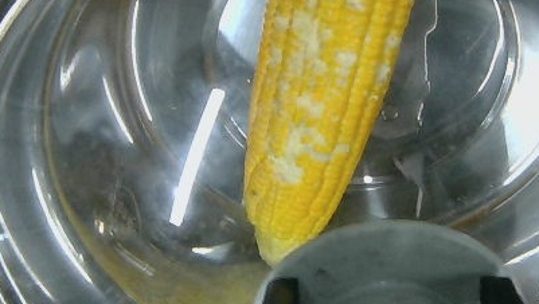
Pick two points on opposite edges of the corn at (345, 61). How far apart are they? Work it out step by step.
Real size ≈ 4.8 cm
Edge pixels: (259, 47), (392, 69)
Size in the image = √((392 − 259)² + (69 − 47)²) = 135 px
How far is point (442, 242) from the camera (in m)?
0.148
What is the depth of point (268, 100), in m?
0.223
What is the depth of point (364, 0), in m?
0.195
